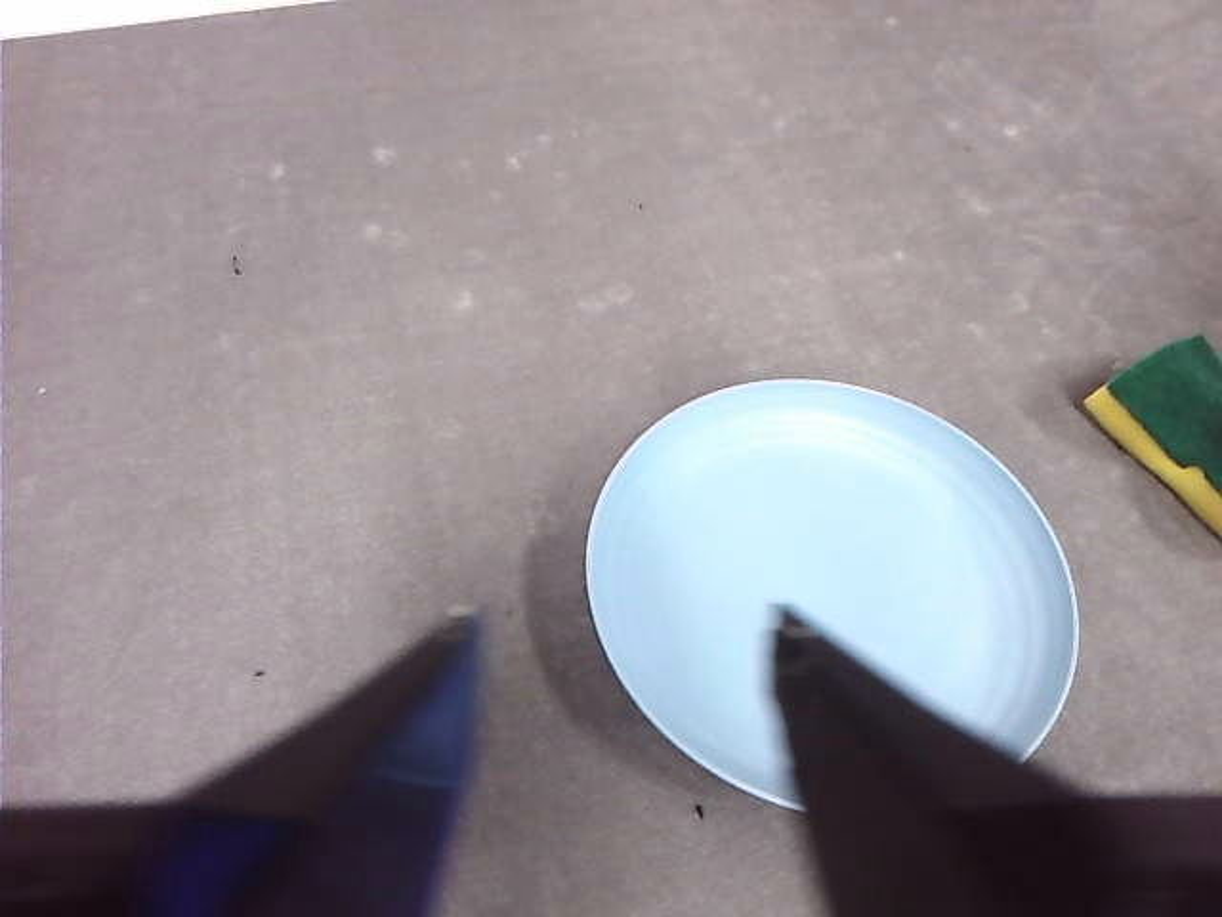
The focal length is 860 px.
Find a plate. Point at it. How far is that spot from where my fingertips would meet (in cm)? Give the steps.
Where the fingertips would meet: at (625, 635), depth ≈ 13.3 cm
Plate: at (833, 501), depth ≈ 40.5 cm
Ahead = object depth - fingertip depth = 40.5 - 13.3 = 27.2 cm
Right of the fingertips ≈ 9.7 cm
Down from the fingertips ≈ -0.8 cm
Total distance = √(ahead² + right² + down²) = √(27.2² + 9.7² + (-0.8)²) = 28.9 cm
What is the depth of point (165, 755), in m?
0.333
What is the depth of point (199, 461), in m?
0.414
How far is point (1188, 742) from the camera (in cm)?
35.0
